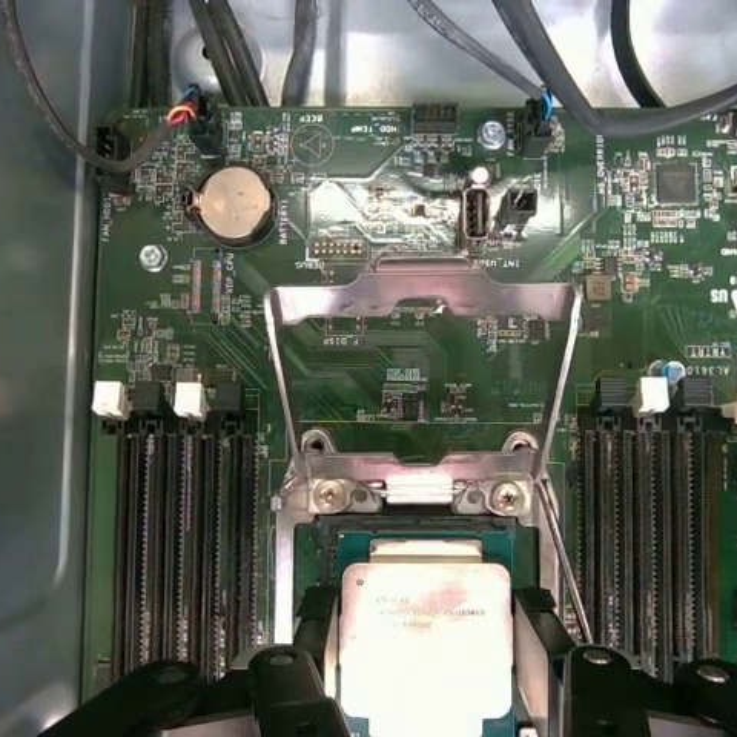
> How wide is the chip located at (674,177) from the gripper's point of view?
0.011m
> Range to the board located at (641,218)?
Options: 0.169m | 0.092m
0.169m
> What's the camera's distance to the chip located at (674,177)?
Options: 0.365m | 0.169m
0.169m
